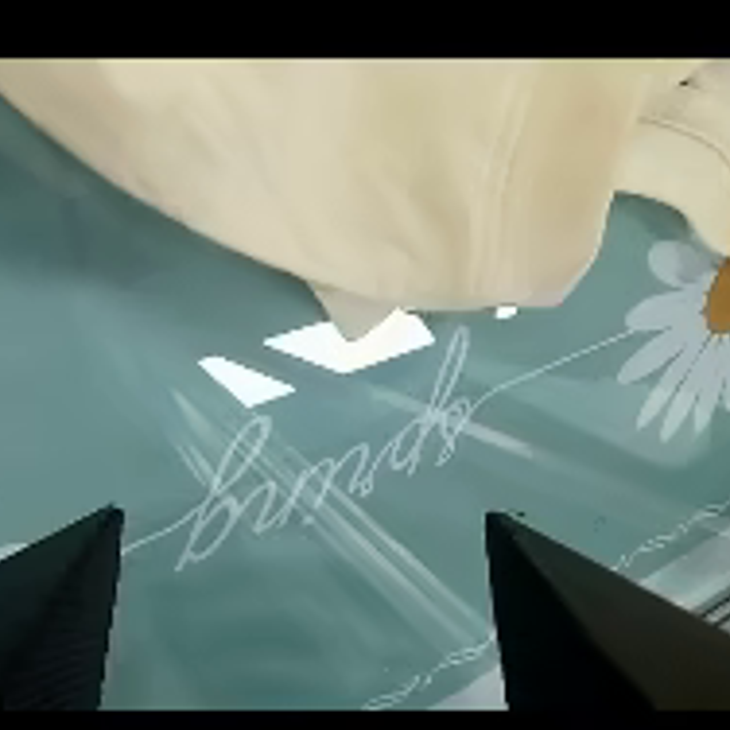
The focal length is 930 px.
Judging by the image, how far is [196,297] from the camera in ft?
0.657

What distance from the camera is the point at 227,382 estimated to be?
0.215 m

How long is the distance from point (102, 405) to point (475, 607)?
17.6 centimetres

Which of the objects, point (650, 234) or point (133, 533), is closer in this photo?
point (133, 533)

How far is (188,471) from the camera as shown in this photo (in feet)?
0.718

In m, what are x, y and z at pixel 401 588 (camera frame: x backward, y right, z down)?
(-0.293, 0.012, 0.070)

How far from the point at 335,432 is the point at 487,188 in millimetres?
79

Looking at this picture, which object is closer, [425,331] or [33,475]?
[33,475]

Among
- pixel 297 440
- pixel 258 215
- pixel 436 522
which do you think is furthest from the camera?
pixel 436 522

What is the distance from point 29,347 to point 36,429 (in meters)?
0.019

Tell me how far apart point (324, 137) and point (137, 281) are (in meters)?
0.048

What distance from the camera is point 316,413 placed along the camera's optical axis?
0.777 ft

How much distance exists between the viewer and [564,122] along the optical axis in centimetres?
19.9

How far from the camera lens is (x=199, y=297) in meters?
0.201

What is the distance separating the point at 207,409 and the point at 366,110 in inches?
3.00

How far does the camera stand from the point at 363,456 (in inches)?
10.02

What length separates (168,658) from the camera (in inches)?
9.50

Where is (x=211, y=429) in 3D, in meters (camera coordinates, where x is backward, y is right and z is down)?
(-0.218, -0.036, 0.015)

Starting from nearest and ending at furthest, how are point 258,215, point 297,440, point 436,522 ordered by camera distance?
point 258,215
point 297,440
point 436,522

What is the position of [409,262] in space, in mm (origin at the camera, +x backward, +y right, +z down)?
(-204, 10, -22)

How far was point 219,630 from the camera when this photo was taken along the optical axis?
0.817ft

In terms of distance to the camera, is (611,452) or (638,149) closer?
(638,149)

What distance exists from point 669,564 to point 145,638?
254 millimetres
